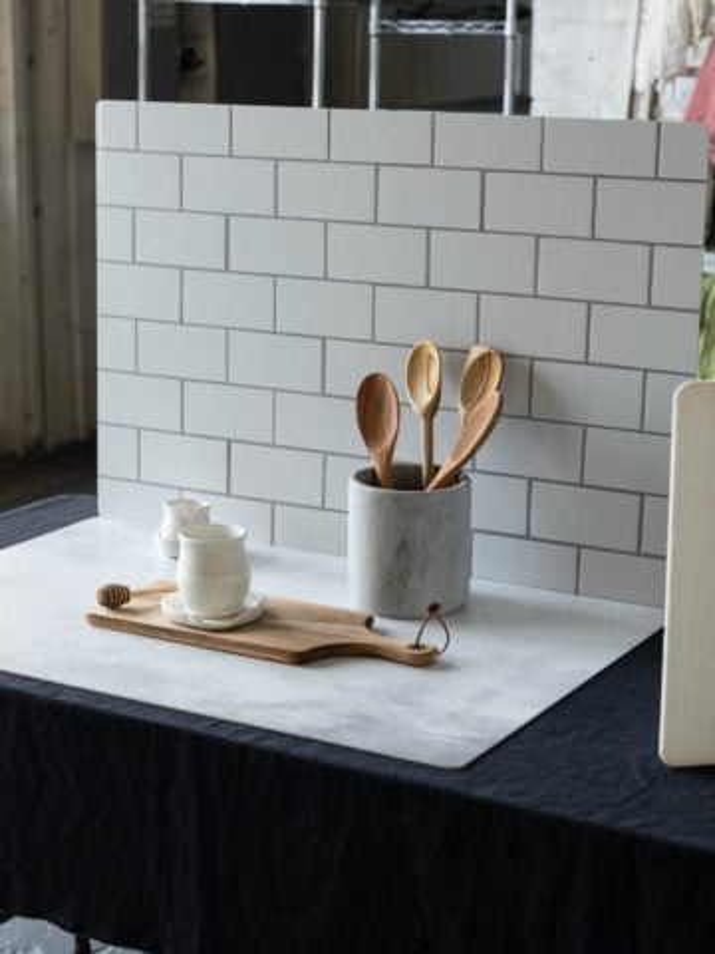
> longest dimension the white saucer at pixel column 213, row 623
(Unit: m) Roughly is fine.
around 0.1 m
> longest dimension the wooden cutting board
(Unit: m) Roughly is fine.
around 0.4 m
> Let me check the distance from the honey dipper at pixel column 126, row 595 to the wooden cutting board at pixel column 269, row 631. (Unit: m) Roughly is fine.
That's roughly 0.2 m.
